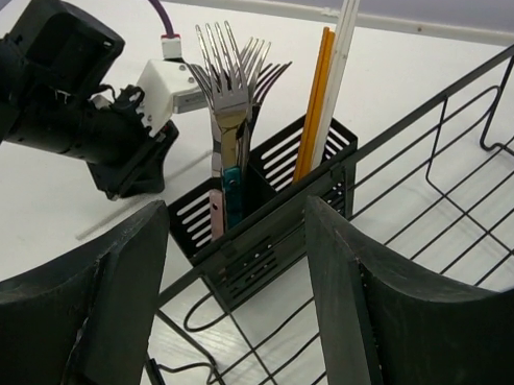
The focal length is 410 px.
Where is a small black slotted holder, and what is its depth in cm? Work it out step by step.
Position in the image: (240, 263)
Edges: (193, 263), (356, 145)
Size in the image = √((356 - 193)² + (263 - 145)²) = 201 px
True size ≈ 14.7 cm
Distance from the camera = focal length × true size / size in the image = 410 × 14.7 / 201 = 30.0 cm
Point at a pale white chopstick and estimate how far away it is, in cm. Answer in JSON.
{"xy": [346, 23], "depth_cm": 29.7}
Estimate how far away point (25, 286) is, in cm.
7.3
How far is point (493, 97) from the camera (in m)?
0.518
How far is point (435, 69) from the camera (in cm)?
55.9
